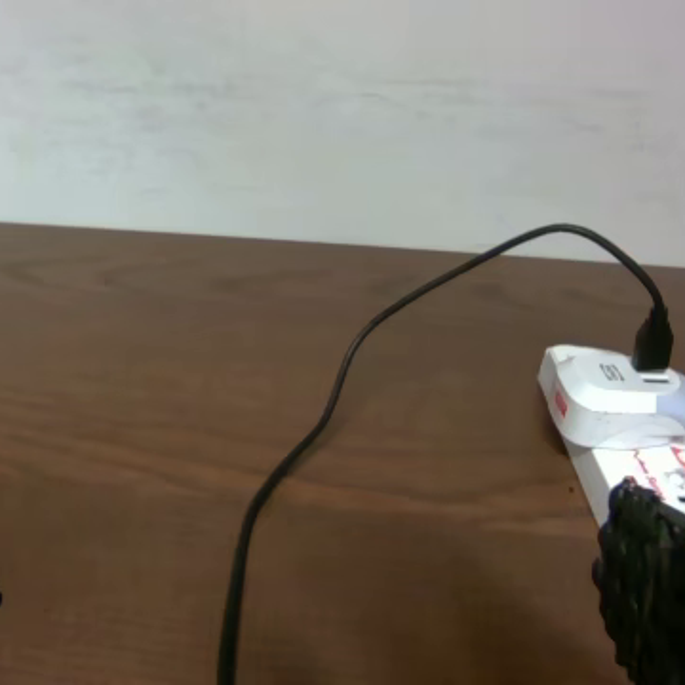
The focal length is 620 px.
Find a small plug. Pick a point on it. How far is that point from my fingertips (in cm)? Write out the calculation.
Where the fingertips would meet: at (280, 566), depth: about 9.5 cm
Small plug: at (653, 341), depth: about 32.8 cm
Ahead = object depth - fingertip depth = 32.8 - 9.5 = 23.3 cm
Right of the fingertips: about 19.9 cm
Down from the fingertips: about -3.4 cm
Distance = sqrt(ahead^2 + right^2 + down^2) = sqrt(23.3^2 + 19.9^2 + (-3.4)^2) = 30.8 cm
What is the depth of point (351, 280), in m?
0.543
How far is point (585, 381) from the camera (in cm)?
32.8
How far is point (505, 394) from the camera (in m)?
0.402
